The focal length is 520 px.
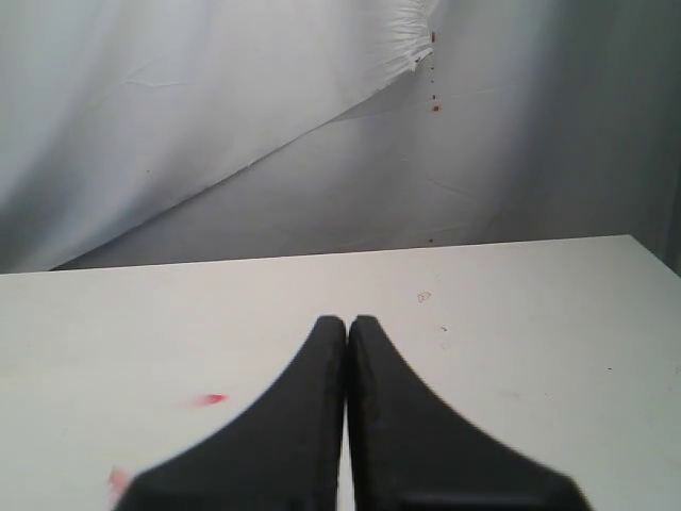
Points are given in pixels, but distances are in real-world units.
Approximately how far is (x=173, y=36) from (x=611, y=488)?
2.703 ft

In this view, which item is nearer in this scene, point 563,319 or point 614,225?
point 563,319

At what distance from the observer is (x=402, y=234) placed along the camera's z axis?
0.962 metres

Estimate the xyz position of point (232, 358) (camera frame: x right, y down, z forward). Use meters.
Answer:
(-0.104, 0.121, 0.512)

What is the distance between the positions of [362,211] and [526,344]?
1.614 ft

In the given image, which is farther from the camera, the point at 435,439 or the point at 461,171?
the point at 461,171

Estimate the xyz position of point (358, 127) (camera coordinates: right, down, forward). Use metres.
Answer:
(0.032, -0.182, 0.890)

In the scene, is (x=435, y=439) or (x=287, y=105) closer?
(x=435, y=439)

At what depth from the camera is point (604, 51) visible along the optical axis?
822mm

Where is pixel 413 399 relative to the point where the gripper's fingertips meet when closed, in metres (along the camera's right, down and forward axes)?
(0.010, -0.008, -0.040)

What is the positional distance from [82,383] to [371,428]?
501 mm

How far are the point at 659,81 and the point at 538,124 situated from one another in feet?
0.609

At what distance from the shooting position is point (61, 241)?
985 millimetres

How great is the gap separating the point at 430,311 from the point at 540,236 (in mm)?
476

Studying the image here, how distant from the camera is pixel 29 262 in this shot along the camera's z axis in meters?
0.992

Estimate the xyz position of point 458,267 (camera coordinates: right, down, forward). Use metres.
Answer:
(0.148, 0.042, 0.653)

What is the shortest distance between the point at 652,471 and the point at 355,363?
0.360 m

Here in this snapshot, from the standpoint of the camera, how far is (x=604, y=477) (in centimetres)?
35.4

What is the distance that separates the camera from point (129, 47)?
855 millimetres

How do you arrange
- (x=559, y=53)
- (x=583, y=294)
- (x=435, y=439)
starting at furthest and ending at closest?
(x=559, y=53) > (x=583, y=294) > (x=435, y=439)

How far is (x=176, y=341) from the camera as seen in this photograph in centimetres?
54.8

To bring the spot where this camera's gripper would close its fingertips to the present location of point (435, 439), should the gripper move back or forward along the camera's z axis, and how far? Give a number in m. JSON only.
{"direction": "back", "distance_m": 0.052}

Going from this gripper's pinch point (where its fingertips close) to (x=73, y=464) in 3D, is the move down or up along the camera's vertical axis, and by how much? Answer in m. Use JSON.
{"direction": "down", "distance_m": 0.140}

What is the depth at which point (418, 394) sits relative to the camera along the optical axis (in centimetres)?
8.2

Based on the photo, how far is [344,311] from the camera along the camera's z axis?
57.8 centimetres

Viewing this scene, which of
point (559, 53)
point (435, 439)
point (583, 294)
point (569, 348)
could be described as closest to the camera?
point (435, 439)

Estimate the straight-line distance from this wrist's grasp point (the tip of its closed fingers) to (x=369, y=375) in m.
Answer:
0.033
